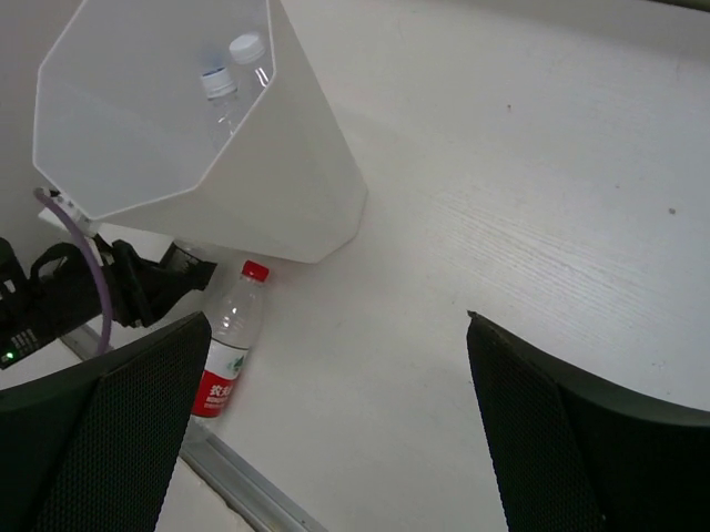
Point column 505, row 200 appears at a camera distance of forty-nine centimetres.
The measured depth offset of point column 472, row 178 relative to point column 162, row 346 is thirty-nine centimetres.
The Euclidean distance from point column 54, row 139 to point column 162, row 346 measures thirty-three centimetres.
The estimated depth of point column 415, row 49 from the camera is fifty-seven centimetres.
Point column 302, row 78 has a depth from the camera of thirty-two centimetres.
